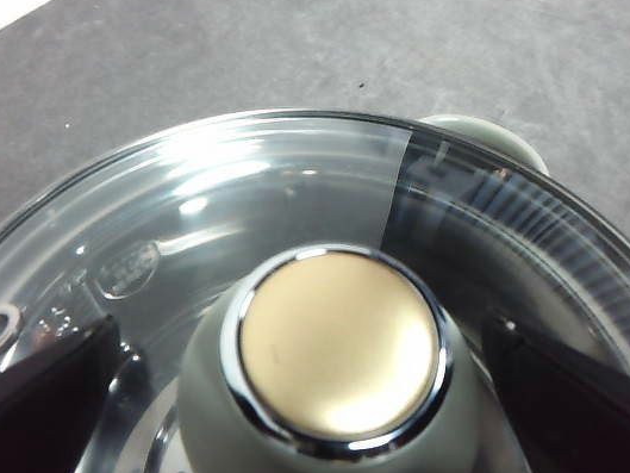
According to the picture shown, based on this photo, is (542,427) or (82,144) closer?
(542,427)

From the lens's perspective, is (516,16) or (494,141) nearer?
(494,141)

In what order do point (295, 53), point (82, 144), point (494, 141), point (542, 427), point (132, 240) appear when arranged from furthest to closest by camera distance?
1. point (295, 53)
2. point (82, 144)
3. point (494, 141)
4. point (132, 240)
5. point (542, 427)

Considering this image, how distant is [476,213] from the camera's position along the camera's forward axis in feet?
0.678

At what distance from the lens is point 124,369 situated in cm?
19.2

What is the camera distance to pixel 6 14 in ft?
1.522

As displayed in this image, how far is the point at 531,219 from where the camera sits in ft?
0.648

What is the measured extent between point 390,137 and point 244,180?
6.1 centimetres

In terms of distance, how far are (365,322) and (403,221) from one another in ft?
0.361

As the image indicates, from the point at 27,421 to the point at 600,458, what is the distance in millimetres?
97

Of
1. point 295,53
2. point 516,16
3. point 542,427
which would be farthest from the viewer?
point 516,16

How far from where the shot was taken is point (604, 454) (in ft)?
0.301

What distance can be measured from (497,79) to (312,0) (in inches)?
7.32

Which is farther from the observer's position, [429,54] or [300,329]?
[429,54]

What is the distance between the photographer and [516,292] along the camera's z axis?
0.205 m

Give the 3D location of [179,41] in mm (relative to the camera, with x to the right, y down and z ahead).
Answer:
(-118, -170, 464)

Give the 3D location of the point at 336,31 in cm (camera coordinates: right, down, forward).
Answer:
(1.9, -18.2, 47.7)

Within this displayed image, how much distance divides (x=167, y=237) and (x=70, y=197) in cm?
3.7

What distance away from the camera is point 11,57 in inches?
17.54

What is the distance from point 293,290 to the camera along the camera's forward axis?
0.121 meters

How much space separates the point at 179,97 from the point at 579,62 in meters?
0.334

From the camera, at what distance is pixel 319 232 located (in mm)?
223

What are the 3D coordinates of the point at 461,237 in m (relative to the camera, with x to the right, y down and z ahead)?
(0.057, 0.000, 0.211)
